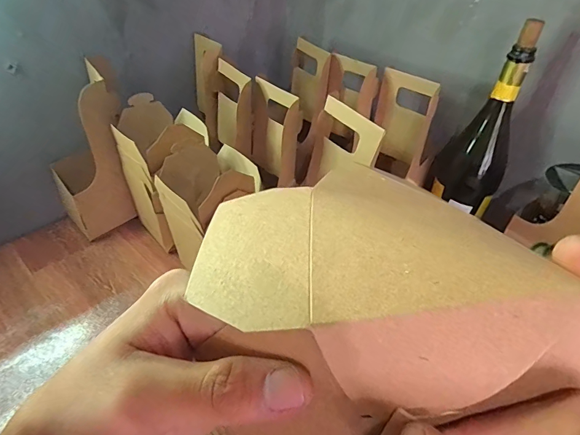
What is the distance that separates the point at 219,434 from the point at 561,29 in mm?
643

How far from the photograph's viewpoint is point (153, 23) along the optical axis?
611 millimetres

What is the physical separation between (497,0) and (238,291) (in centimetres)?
62.6

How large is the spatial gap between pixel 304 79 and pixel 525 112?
1.160ft

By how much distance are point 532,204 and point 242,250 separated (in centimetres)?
56.0

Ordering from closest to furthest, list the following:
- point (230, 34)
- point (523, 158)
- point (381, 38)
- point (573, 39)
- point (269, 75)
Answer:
point (573, 39) → point (523, 158) → point (381, 38) → point (230, 34) → point (269, 75)

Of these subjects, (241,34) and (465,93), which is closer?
(465,93)

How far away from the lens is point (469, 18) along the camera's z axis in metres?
0.590

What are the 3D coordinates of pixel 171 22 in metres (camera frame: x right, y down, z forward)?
(-0.201, -0.327, 0.634)

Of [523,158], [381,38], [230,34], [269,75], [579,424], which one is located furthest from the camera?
[269,75]

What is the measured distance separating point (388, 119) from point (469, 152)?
12.9cm

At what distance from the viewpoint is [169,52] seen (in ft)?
2.194

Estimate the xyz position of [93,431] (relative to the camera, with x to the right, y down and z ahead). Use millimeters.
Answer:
(-65, 70, 122)

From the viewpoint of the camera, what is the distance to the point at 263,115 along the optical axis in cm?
54.0

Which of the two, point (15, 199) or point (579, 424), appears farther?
point (15, 199)

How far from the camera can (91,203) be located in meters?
0.533

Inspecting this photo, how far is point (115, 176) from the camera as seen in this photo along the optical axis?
0.539m

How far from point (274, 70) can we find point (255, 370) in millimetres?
840

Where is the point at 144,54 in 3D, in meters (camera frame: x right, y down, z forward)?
(-0.245, -0.272, 0.630)

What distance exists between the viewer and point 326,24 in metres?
0.755

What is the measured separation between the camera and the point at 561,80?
21.44 inches

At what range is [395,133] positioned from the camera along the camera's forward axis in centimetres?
61.6

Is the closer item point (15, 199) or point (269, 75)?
point (15, 199)
